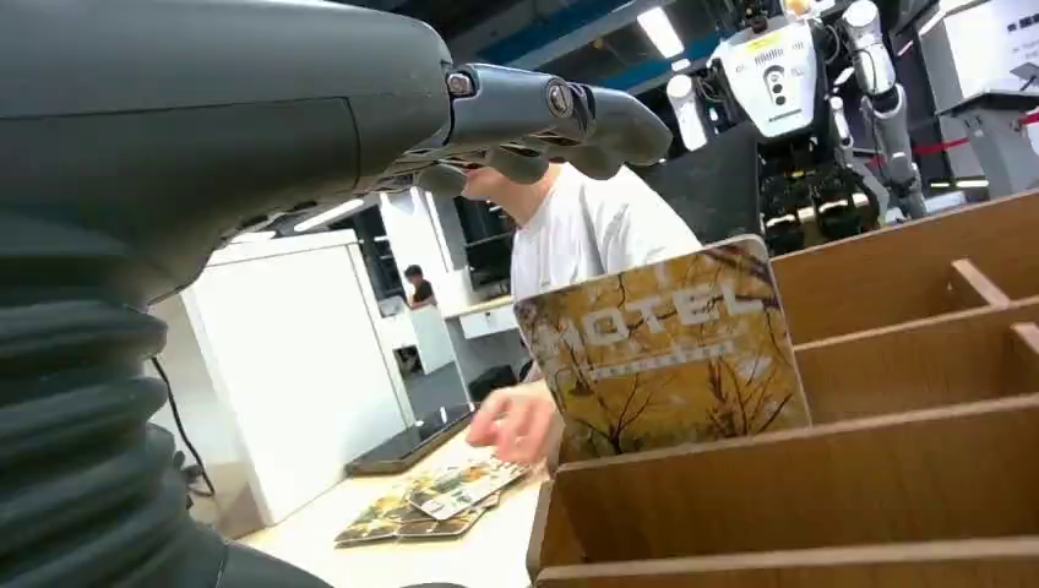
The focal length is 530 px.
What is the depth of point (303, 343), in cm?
52.6
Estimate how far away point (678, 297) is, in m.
0.095
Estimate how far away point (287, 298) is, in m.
0.525
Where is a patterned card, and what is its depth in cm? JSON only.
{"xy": [636, 343], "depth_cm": 10.3}
